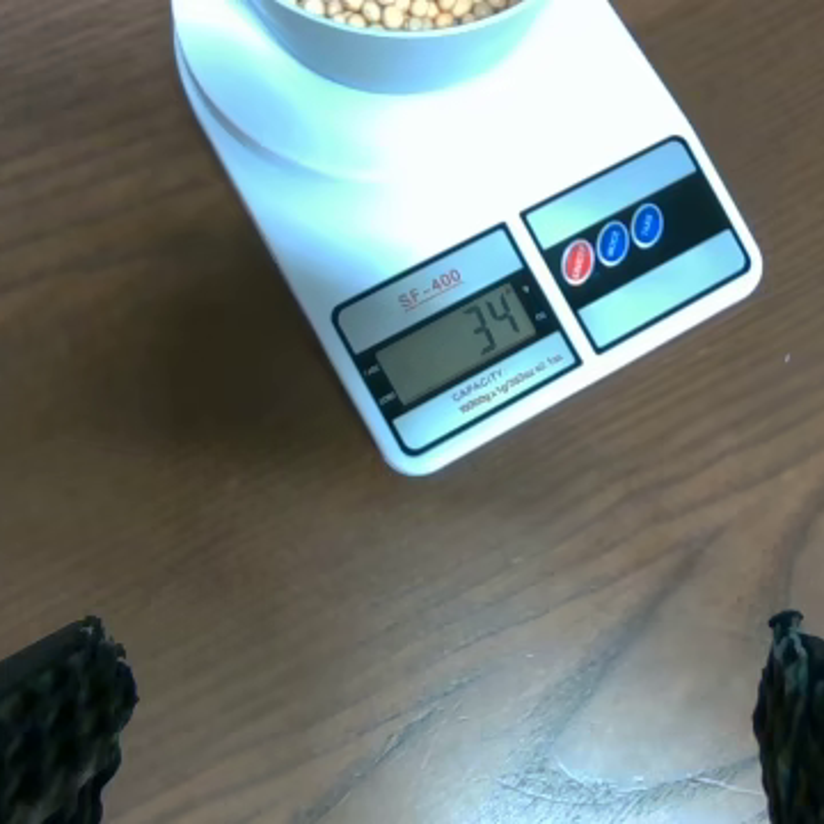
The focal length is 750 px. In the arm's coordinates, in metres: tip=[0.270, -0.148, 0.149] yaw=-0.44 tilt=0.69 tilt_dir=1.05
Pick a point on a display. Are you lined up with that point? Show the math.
Display: pixel (486, 328)
Going straight down, the gripper lands at: (412, 620)
Gap right in the picture ≈ 0.021 m
Gap up in the picture ≈ 0.095 m
Picture right, in the arm's axes = (cos(yaw), sin(yaw)) = (cos(-0.44), sin(-0.44)) = (0.905, -0.426)
Picture up, in the arm's axes = (-sin(yaw), cos(yaw)) = (0.426, 0.905)
Move = gap right · picture right + gap up · picture up = 0.021 · (0.905, -0.426) + 0.095 · (0.426, 0.905) = (0.059, 0.077) m
Target = tip + move = (0.270, -0.148) + (0.059, 0.077) = (0.329, -0.071) m
Length of the move = √(0.059² + 0.077²) = 0.097 m
Lined up (within 0.02 m)? 0.097 ≥ 0.02, so no
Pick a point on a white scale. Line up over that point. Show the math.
White scale: pixel (497, 218)
Going straight down, the gripper lands at: (412, 620)
Gap right in the picture ≈ 0.025 m
Gap up in the picture ≈ 0.133 m
Picture right, in the arm's axes = (cos(yaw), sin(yaw)) = (cos(-0.44), sin(-0.44)) = (0.905, -0.426)
Picture up, in the arm's axes = (-sin(yaw), cos(yaw)) = (0.426, 0.905)
Move = gap right · picture right + gap up · picture up = 0.025 · (0.905, -0.426) + 0.133 · (0.426, 0.905) = (0.079, 0.110) m
Target = tip + move = (0.270, -0.148) + (0.079, 0.110) = (0.349, -0.038) m
Length of the move = √(0.079² + 0.110²) = 0.135 m
Lined up to begin with (within 0.02 m)? 0.135 ≥ 0.02, so no
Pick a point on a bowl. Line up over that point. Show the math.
Bowl: pixel (385, 60)
Going straight down, the gripper lands at: (412, 620)
Gap right in the picture ≈ -0.013 m
Gap up in the picture ≈ 0.154 m
Picture right, in the arm's axes = (cos(yaw), sin(yaw)) = (cos(-0.44), sin(-0.44)) = (0.905, -0.426)
Picture up, in the arm's axes = (-sin(yaw), cos(yaw)) = (0.426, 0.905)
Move = gap right · picture right + gap up · picture up = -0.013 · (0.905, -0.426) + 0.154 · (0.426, 0.905) = (0.054, 0.145) m
Target = tip + move = (0.270, -0.148) + (0.054, 0.145) = (0.324, -0.003) m
Length of the move = √(0.054² + 0.145²) = 0.155 m
Lined up to begin with (within 0.02 m)? 0.155 ≥ 0.02, so no
